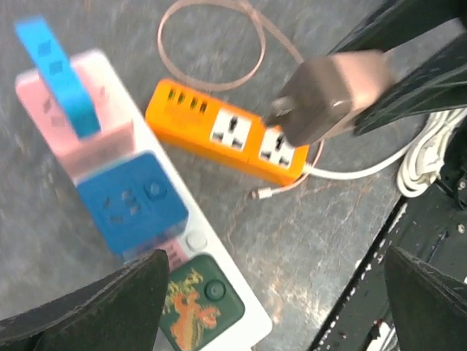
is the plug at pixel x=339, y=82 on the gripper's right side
yes
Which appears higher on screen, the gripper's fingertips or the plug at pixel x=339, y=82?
the plug at pixel x=339, y=82
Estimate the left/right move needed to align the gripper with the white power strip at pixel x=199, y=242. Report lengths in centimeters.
6.8 cm to the left
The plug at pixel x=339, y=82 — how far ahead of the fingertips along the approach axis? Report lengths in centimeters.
about 5.5 cm
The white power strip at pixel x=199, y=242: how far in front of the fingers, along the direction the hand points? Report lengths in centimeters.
about 10.5 cm
